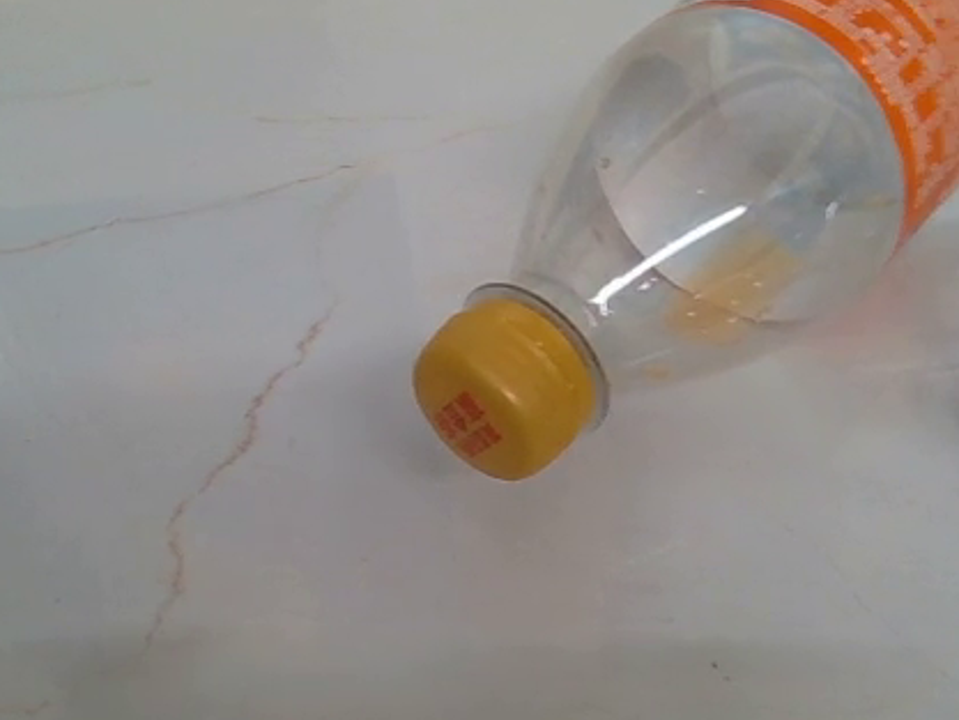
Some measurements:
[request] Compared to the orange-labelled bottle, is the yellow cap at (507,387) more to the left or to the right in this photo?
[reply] left
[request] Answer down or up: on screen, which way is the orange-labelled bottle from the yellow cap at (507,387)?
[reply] up
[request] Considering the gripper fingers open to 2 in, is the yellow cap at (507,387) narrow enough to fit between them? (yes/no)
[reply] yes
